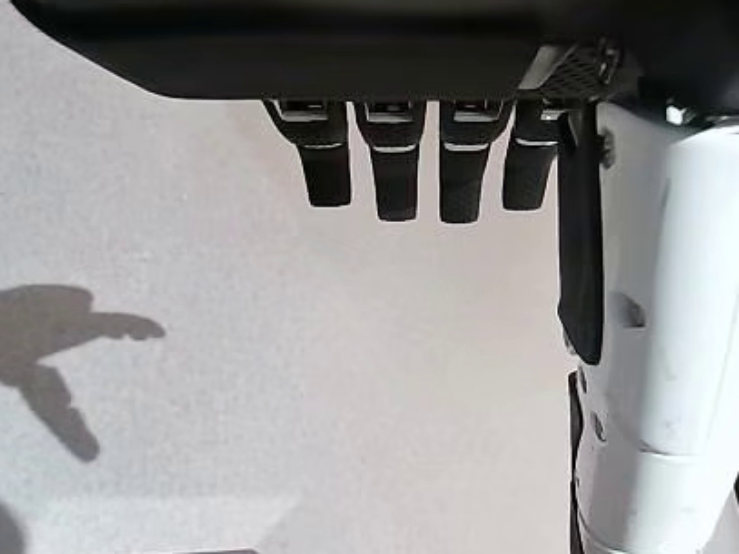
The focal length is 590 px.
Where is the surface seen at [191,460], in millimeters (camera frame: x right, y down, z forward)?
(-189, 198, 666)

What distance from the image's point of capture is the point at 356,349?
0.836m

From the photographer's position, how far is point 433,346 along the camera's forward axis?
36.44 inches

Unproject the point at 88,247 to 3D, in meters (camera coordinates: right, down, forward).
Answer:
(-0.294, -0.031, 0.656)

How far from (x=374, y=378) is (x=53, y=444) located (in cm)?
39.1

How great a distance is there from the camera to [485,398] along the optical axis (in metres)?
0.965

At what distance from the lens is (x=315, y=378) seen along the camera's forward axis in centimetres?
78.4

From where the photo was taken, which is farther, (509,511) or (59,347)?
(509,511)

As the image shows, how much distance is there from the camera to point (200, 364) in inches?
27.49

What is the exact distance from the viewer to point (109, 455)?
2.033 feet

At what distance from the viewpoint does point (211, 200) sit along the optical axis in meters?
0.755

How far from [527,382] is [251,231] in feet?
1.855

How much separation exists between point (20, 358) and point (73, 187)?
184 millimetres

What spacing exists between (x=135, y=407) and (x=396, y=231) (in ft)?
1.504

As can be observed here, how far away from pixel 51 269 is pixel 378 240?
0.435 m

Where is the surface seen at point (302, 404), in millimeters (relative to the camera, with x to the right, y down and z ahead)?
(-83, 162, 765)

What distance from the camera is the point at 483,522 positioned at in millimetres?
898

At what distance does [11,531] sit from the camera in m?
0.559

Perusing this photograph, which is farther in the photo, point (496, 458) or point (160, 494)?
point (496, 458)

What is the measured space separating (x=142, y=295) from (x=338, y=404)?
0.927 feet
